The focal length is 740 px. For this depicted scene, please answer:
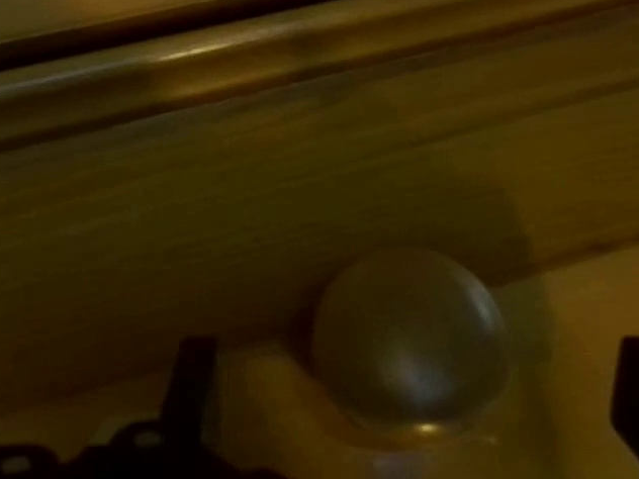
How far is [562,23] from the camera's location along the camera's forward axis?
230mm

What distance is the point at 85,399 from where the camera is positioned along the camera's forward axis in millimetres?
169

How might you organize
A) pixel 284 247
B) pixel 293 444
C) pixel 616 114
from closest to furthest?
pixel 293 444
pixel 284 247
pixel 616 114

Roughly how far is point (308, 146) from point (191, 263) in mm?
46

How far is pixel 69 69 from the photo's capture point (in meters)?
0.188

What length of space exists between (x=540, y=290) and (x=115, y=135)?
11.6 centimetres

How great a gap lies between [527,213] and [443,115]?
3.6 cm

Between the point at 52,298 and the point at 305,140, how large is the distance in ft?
0.255

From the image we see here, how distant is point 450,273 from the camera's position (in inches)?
7.07

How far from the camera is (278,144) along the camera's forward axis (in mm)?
200

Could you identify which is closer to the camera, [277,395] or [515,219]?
[277,395]

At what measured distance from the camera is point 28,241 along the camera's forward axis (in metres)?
0.181

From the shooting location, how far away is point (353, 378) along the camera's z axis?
0.167 meters

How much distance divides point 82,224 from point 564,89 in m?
0.142

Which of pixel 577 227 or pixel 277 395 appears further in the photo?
pixel 577 227

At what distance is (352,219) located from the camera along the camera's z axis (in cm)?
19.8

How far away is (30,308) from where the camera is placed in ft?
0.578

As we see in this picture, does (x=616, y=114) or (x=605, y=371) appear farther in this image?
(x=616, y=114)

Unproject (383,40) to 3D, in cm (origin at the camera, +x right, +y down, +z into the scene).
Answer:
(1.8, -5.7, 21.5)

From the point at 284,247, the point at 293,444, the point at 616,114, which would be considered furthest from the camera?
the point at 616,114

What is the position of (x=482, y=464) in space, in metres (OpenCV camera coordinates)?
(0.037, 0.051, 0.169)

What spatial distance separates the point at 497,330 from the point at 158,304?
0.082 m

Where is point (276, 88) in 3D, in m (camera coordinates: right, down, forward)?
(-0.012, -0.041, 0.205)
